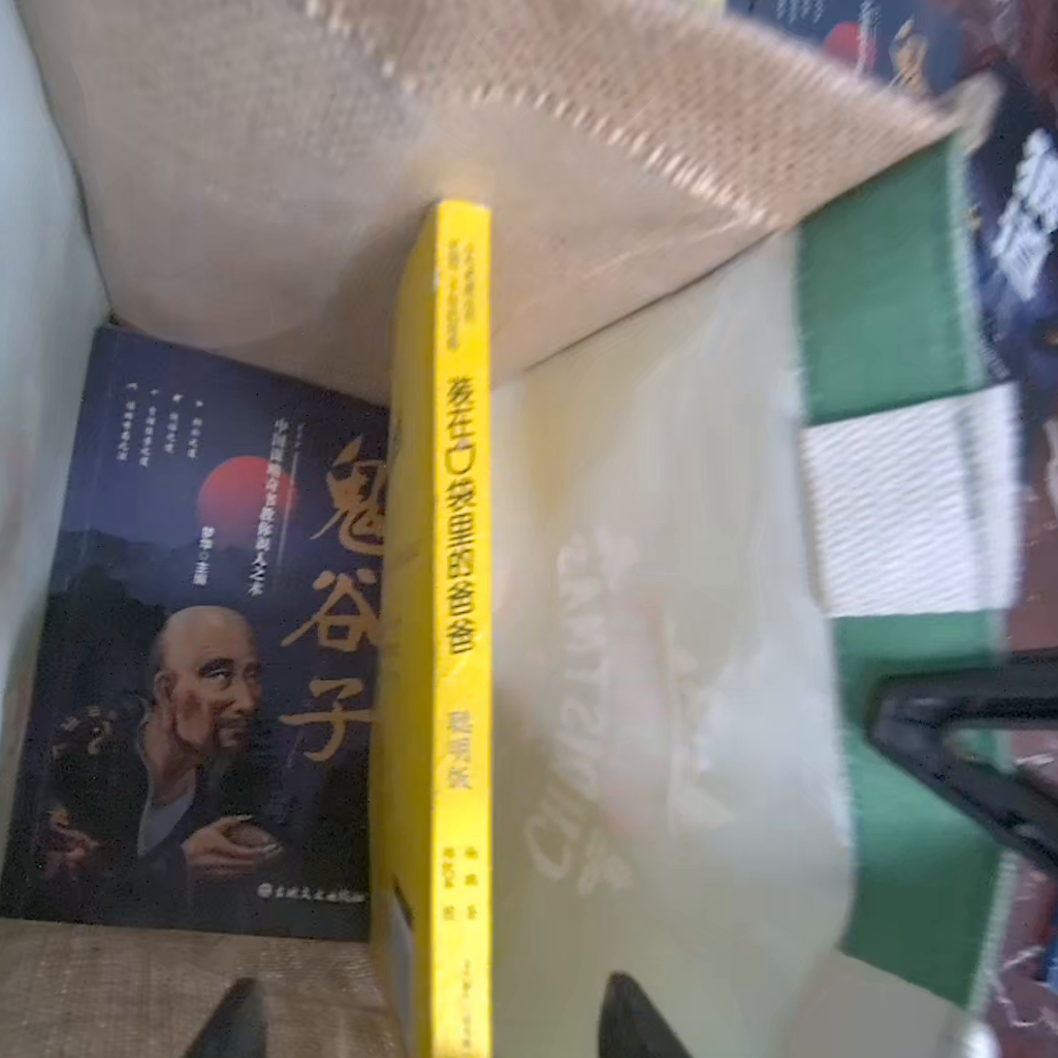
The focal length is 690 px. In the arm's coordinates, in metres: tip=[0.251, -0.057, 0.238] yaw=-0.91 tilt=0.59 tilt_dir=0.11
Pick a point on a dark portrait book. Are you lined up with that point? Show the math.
Dark portrait book: pixel (183, 638)
Going straight down, the gripper lands at: (274, 764)
Error right in the image ~ -0.034 m
Error up in the image ~ 0.046 m
Image right, in the arm's axes = (cos(yaw), sin(yaw)) = (cos(-0.91), sin(-0.91)) = (0.614, -0.790)
Image up, in the arm's axes = (-sin(yaw), cos(yaw)) = (0.790, 0.614)
Move = error right * image right + error up * image up = -0.034 * (0.614, -0.790) + 0.046 * (0.790, 0.614) = (0.015, 0.055) m
Target = tip + move = (0.251, -0.057) + (0.015, 0.055) = (0.266, -0.002) m
Distance to move = sqrt(0.015**2 + 0.055**2) = 0.057 m
Lined up (within 0.02 m)? 0.057 >= 0.02, so no
